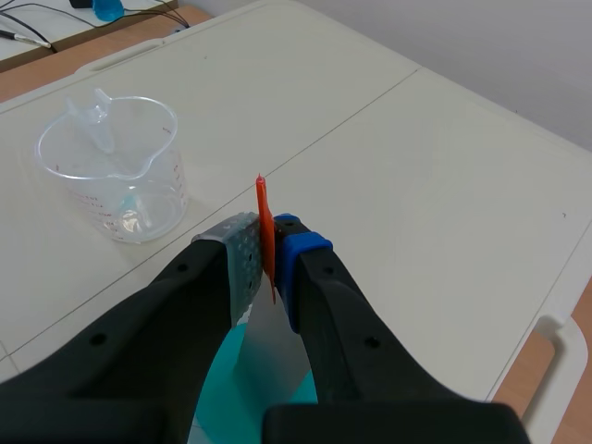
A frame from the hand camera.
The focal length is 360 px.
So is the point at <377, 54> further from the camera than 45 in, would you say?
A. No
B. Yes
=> A.
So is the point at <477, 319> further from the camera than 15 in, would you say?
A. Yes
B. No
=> B.
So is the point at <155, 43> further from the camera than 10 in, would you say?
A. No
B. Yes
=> B.
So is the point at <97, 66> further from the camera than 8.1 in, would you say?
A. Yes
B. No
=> A.
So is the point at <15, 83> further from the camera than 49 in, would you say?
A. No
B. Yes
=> A.
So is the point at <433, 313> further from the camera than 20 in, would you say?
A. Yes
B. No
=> B.
